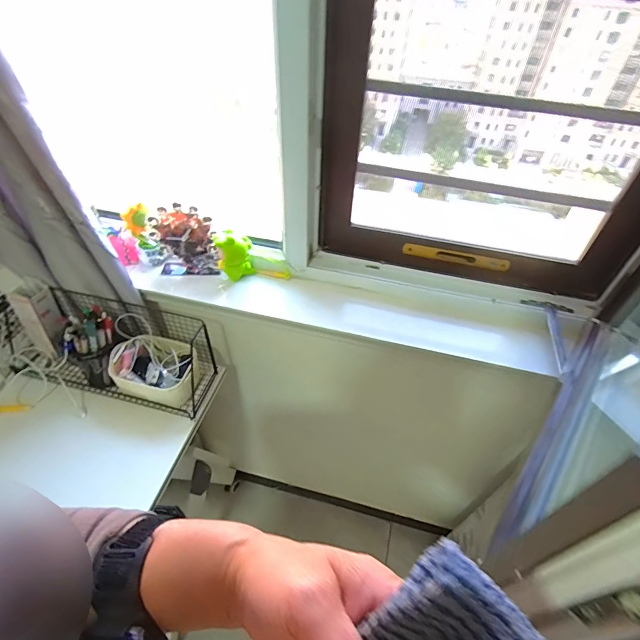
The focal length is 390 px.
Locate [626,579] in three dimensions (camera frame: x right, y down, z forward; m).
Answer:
(0.152, 0.128, 0.193)

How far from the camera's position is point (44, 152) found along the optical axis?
51.3 centimetres

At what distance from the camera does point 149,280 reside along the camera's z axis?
2.686ft

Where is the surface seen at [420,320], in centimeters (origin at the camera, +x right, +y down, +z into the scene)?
(20.7, 0.2, 80.3)

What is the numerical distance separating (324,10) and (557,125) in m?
0.409

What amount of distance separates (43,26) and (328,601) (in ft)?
2.464

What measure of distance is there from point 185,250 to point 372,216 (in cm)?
37.1

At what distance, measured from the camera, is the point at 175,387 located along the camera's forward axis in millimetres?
712

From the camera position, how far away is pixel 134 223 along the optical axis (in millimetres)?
761

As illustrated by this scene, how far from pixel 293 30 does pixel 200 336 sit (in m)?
0.518

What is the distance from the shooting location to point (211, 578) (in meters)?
0.218

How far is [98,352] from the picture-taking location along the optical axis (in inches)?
29.14

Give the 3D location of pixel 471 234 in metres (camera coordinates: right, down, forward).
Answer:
(0.296, -0.166, 0.761)

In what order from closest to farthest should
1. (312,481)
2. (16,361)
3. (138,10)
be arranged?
(138,10) → (16,361) → (312,481)

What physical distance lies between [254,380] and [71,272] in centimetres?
49.8

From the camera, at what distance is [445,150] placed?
0.678 meters

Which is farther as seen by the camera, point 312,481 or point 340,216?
point 312,481

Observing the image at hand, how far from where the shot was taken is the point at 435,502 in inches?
43.89

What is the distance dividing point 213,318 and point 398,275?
0.390 meters

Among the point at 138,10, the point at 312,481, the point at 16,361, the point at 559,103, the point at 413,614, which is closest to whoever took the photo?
the point at 413,614

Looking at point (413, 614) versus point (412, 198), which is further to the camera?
point (412, 198)

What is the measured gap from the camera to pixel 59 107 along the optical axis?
558 mm

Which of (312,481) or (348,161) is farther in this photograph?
(312,481)
